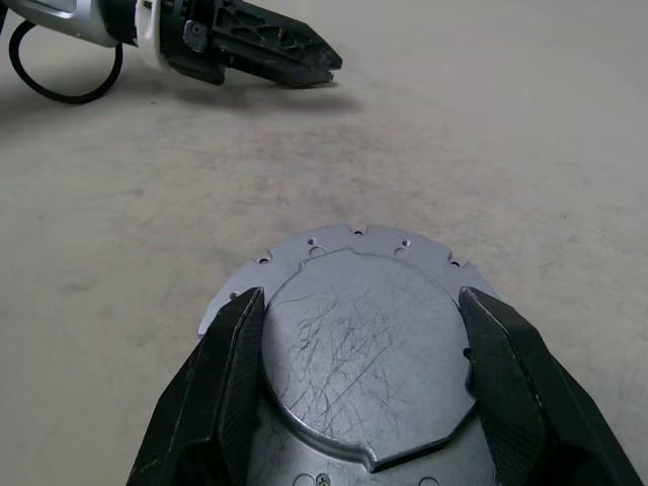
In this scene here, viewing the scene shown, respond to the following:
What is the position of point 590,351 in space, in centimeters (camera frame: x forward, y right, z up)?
(11.9, 8.2, -3.3)

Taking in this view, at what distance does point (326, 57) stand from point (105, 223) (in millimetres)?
142

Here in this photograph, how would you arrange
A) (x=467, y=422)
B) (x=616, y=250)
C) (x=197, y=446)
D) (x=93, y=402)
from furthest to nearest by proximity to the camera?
(x=616, y=250) > (x=93, y=402) > (x=467, y=422) > (x=197, y=446)

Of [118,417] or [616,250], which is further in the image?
[616,250]

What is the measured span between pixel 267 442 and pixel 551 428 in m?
0.054

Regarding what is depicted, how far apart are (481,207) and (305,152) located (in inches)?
3.33

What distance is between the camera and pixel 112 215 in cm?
16.2

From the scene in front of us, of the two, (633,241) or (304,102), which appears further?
(304,102)

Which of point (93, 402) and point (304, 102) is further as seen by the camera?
point (304, 102)

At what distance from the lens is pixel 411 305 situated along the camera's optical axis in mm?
105

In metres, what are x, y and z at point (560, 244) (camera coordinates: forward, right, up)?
(0.150, 0.092, -0.001)

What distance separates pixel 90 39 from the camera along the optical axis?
8.71 inches

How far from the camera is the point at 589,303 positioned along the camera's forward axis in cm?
13.1

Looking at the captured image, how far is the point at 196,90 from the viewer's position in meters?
0.238

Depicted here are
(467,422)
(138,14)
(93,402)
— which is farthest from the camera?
(138,14)

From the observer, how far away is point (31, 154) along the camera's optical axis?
193mm

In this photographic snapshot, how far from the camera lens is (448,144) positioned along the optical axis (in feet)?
0.649

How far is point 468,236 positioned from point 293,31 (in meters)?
0.140

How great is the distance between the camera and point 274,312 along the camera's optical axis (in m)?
0.105

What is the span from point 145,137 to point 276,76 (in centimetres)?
8.1

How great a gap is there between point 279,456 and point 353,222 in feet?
0.316

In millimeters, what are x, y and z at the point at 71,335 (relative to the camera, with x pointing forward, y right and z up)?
(123, -77, -29)

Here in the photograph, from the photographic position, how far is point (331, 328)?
0.329 ft
